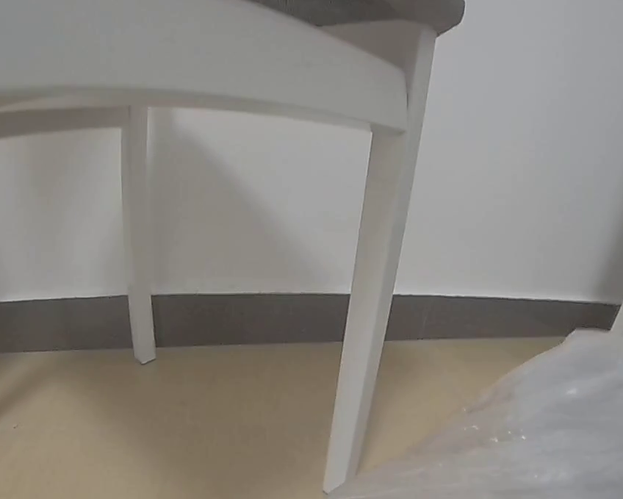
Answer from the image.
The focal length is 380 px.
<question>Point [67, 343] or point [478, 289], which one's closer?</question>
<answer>Point [67, 343]</answer>
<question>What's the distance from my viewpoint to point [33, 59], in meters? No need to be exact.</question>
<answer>0.08 m</answer>
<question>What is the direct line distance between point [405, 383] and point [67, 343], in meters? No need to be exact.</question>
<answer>0.56 m</answer>
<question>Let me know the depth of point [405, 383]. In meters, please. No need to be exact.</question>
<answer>0.56 m</answer>
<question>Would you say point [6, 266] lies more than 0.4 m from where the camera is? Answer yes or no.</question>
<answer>Yes</answer>
